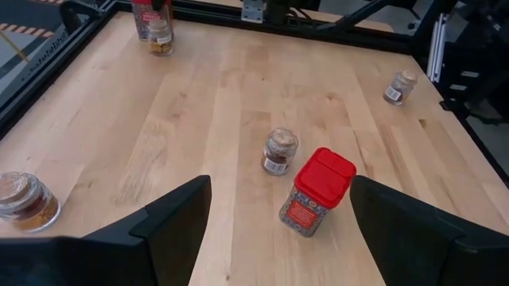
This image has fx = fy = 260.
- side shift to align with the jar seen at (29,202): left 219 mm
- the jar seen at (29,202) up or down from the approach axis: down
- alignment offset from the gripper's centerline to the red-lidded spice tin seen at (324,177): right 56 mm, down 61 mm
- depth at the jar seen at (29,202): 234 mm
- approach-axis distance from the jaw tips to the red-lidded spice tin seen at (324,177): 133 mm
